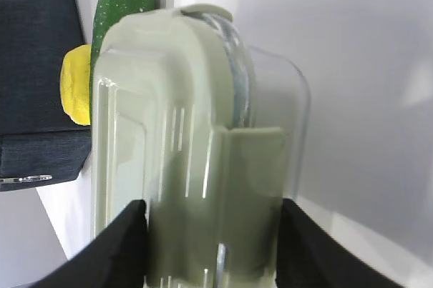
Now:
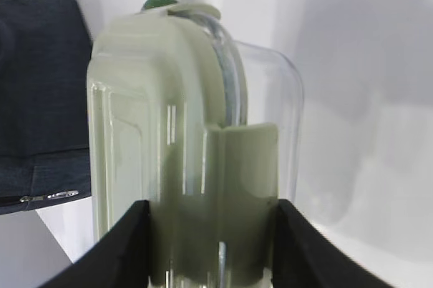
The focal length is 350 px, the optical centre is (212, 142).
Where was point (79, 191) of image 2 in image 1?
[53, 176]
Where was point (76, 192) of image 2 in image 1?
[50, 176]
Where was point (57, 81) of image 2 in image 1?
[36, 58]
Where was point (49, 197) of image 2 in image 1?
[20, 180]
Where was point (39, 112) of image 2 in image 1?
[12, 90]
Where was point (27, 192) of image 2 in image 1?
out of view
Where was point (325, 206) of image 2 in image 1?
hidden
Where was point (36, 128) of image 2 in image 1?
[7, 107]
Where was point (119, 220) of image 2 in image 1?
on the gripper
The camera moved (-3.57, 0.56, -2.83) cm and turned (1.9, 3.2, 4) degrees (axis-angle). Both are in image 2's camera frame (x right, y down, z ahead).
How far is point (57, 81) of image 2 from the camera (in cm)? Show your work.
Same point in image 1: (36, 58)
Lens distortion: small
Corrected for the turn = (36, 58) rotated by (-1.9, -3.2, -4) degrees = (7, 81)
Parallax in x = 7 - 57 = -50 px
Pixels from centre = 7 - 212 = -205 px
Depth = (focal length × move right - pixels from centre × move ahead) / parallax = (350 × (-3.57) - (-205) × (-2.83)) / (-50) = (-1249.5 - 580.15) / (-50) = -1829.65 / (-50) = 36.6 cm
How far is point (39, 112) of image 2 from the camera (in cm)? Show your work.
Same point in image 1: (12, 90)
Lens distortion: small
Corrected for the turn = (12, 90) rotated by (-1.9, -3.2, -4) degrees = (-17, 115)
Parallax in x = -17 - 39 = -56 px
Pixels from centre = -17 - 212 = -229 px
Depth = (focal length × move right - pixels from centre × move ahead) / parallax = (350 × (-3.57) - (-229) × (-2.83)) / (-56) = (-1249.5 - 648.07) / (-56) = -1897.57 / (-56) = 33.9 cm
